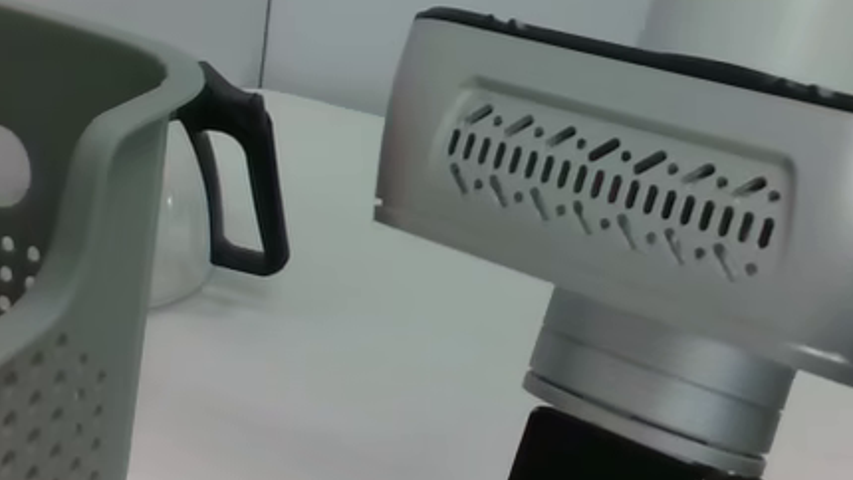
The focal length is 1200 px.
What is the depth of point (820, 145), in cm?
22.8
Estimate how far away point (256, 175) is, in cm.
58.8
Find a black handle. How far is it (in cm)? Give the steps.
Position in the image: (223, 108)
Opposite edges: (207, 64), (263, 273)
Size in the image = √((263 - 207)² + (273 - 64)²) = 216 px
Actual size ≈ 11.1 cm
Depth = focal length · actual size / size in the image = 1200 · 11.1 / 216 = 61.7 cm
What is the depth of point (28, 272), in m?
0.377
